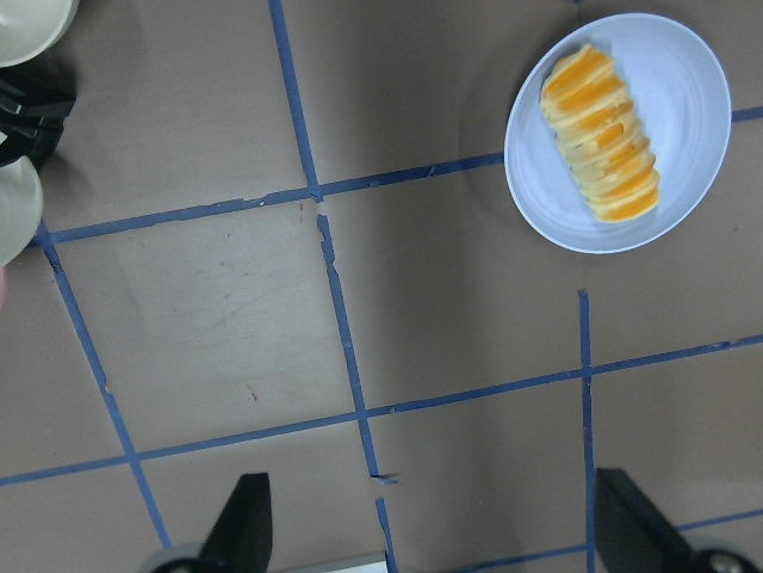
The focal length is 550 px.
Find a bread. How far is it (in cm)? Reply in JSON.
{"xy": [587, 104], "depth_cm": 43.9}
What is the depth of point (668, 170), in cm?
50.6
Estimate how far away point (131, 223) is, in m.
0.483
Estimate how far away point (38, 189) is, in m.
0.426
